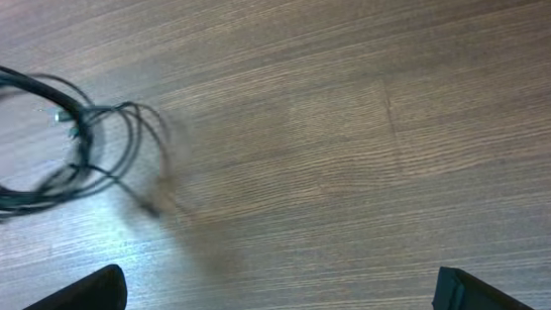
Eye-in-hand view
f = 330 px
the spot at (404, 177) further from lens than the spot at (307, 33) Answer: Nope.
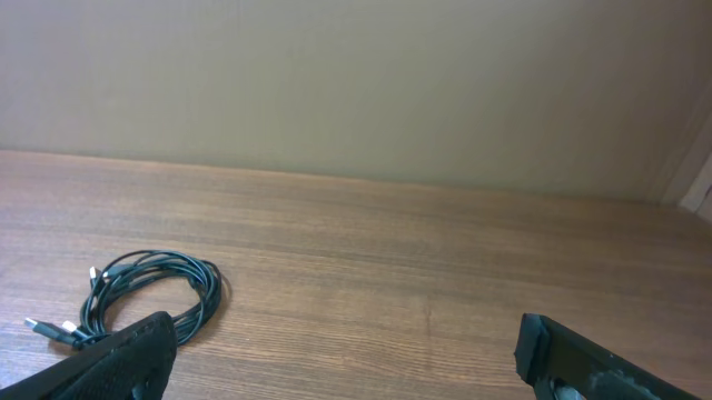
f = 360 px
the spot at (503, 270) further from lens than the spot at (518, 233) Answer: Nope.
